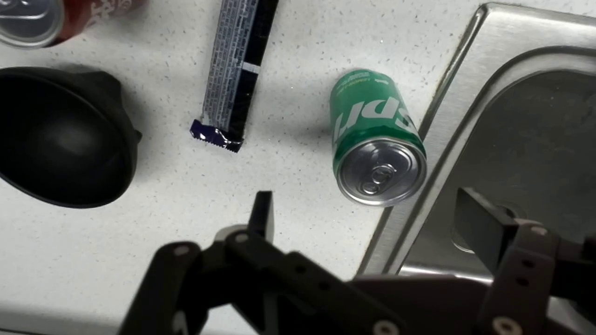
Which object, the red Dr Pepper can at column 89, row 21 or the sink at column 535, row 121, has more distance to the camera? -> The sink.
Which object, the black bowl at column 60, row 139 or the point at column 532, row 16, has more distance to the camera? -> The black bowl at column 60, row 139.
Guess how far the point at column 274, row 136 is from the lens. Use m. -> 0.310 m.
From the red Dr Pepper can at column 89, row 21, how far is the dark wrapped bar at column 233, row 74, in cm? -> 9.8 cm.
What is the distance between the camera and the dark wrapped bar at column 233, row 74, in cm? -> 26.0 cm.
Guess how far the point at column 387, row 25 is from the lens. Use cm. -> 25.3 cm.
